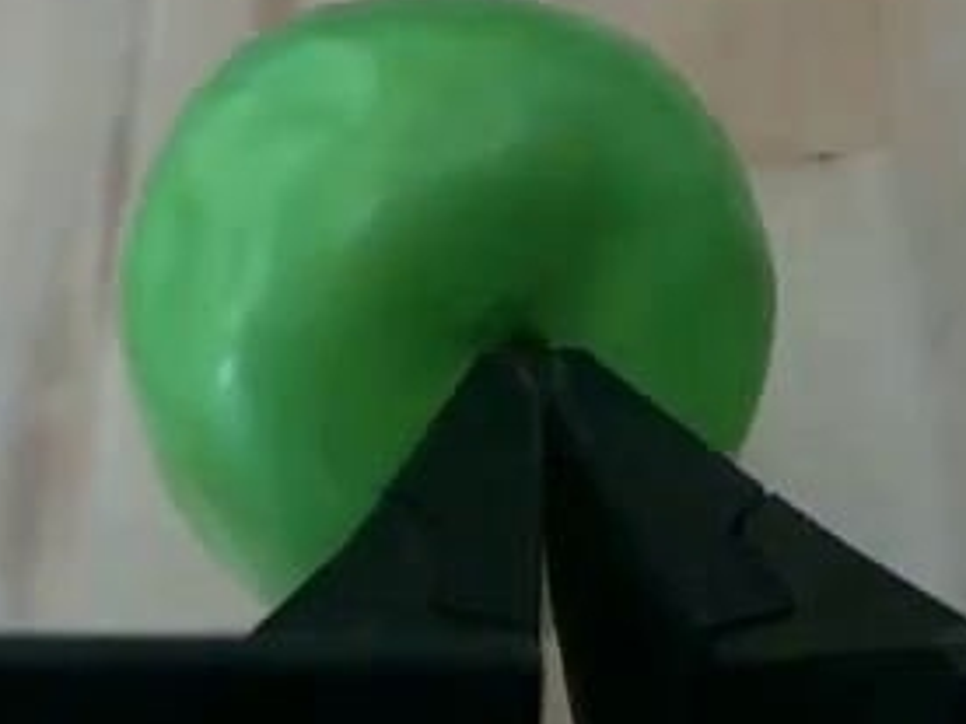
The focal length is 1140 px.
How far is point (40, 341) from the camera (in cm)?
26.8
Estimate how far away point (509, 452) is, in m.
0.081
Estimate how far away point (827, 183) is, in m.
0.222
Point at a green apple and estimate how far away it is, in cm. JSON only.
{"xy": [446, 183], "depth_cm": 11.3}
